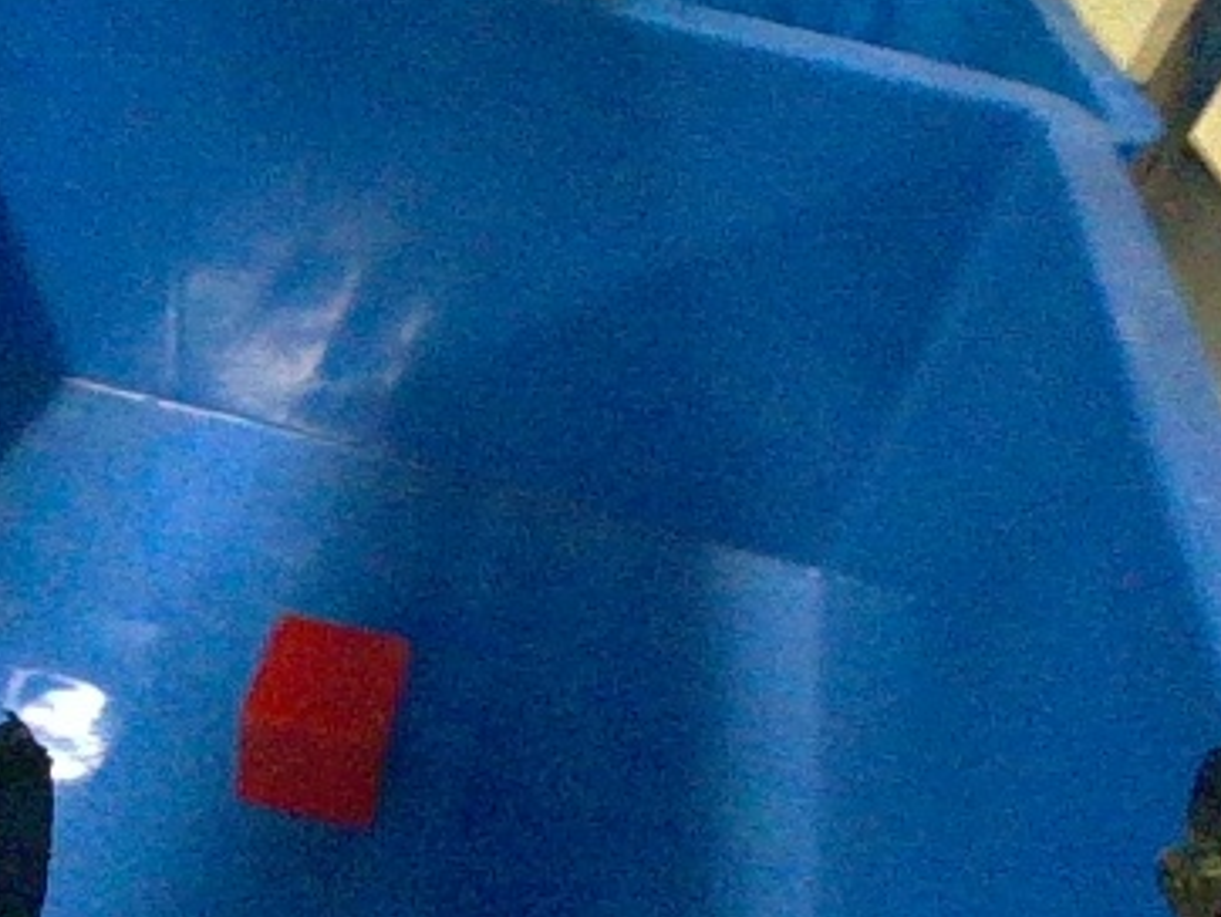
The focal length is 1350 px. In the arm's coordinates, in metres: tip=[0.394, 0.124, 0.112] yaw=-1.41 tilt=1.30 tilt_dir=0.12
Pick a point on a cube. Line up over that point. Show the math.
Cube: pixel (322, 716)
Going straight down, the gripper lands: below the picture
Offset right in the picture: about -0.028 m
Offset up in the picture: about 0.130 m
Picture right, in the arm's axes = (cos(yaw), sin(yaw)) = (cos(-1.41), sin(-1.41)) = (0.160, -0.987)
Picture up, in the arm's axes = (-sin(yaw), cos(yaw)) = (0.987, 0.160)
Move = offset right * picture right + offset up * picture up = -0.028 * (0.160, -0.987) + 0.130 * (0.987, 0.160) = (0.124, 0.048) m
Goal = tip + move = (0.394, 0.124) + (0.124, 0.048) = (0.518, 0.172) m
Length of the move = sqrt(0.124^2 + 0.048^2) = 0.133 m
Lined up already (within 0.02 m)? 0.133 >= 0.02, so no
